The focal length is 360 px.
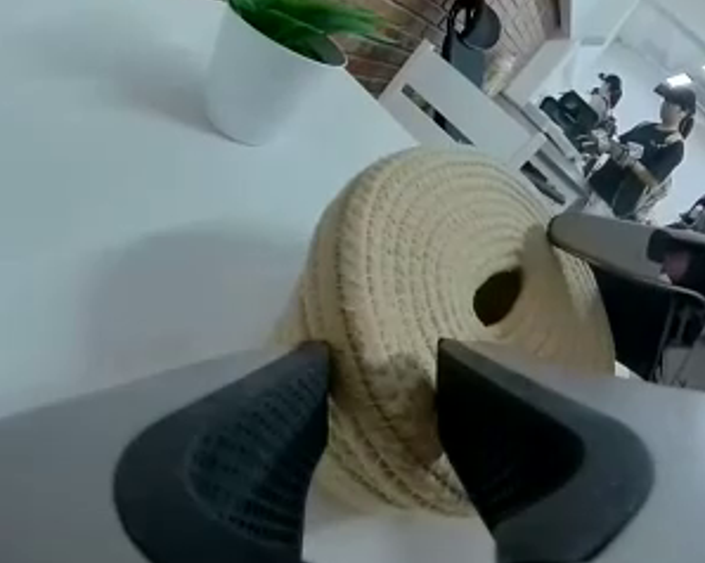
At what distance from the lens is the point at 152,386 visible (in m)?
0.090

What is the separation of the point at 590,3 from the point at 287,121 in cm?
257.7

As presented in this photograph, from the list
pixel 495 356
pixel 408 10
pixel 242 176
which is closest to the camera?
pixel 495 356

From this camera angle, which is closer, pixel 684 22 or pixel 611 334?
pixel 611 334

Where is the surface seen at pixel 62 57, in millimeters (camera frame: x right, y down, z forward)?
(-245, -160, 210)

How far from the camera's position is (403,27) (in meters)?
0.857

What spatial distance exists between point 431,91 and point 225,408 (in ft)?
2.722

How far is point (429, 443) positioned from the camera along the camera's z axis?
0.121 m

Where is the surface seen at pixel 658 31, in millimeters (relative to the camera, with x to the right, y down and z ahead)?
(2712, -1960, 1934)

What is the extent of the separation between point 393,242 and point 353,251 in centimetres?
1.6

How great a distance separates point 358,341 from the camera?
0.118 metres

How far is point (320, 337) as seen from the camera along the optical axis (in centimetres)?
12.5

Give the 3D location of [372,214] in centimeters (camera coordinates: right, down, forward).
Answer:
(0.7, -2.3, 12.4)

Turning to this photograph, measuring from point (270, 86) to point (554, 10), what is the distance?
8.383ft

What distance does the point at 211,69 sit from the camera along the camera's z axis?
0.797 feet

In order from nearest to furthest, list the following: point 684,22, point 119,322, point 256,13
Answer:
1. point 119,322
2. point 256,13
3. point 684,22

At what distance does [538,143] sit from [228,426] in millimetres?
800

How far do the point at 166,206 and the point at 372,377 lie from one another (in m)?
0.174

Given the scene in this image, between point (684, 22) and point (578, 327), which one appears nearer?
point (578, 327)

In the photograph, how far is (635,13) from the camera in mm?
1939

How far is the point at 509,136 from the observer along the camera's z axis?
0.694 m

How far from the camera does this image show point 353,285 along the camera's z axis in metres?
0.119
